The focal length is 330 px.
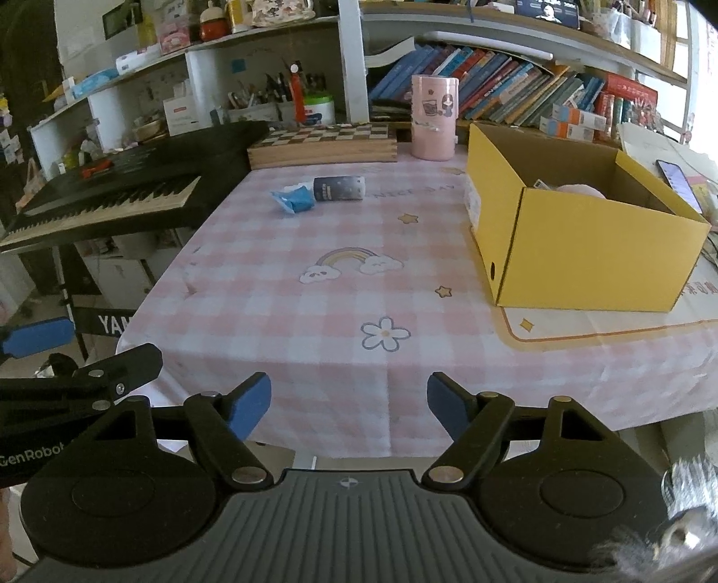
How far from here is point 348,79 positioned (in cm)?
59.2

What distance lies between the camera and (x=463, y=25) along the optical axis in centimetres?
58.1

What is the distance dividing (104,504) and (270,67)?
106.2cm

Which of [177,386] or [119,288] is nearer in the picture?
[177,386]

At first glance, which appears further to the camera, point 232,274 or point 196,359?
point 232,274

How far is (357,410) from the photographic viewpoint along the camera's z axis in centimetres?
29.3

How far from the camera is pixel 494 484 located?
0.051 metres

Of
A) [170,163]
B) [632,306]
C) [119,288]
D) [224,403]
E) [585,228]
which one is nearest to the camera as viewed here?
[224,403]

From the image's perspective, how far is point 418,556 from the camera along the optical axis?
1.47 inches

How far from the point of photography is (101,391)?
9.8 cm

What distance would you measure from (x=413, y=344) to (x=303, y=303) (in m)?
0.109

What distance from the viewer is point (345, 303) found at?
301mm

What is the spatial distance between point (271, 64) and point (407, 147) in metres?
0.537

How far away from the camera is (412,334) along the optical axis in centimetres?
26.9

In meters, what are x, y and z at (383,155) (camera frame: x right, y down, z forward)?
(0.068, -0.255, 0.563)

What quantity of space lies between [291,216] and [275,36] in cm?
73.0

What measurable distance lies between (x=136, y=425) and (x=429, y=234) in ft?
1.185

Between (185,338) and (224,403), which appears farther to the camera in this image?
(185,338)

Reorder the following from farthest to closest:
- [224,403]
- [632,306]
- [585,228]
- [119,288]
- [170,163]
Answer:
[119,288], [170,163], [632,306], [585,228], [224,403]

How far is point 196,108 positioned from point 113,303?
972 millimetres

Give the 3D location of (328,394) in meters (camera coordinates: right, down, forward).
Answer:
(-0.015, 0.083, 0.278)

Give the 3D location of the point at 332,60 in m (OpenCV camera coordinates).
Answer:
(-0.039, -0.664, 0.768)

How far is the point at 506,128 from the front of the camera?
0.348 meters
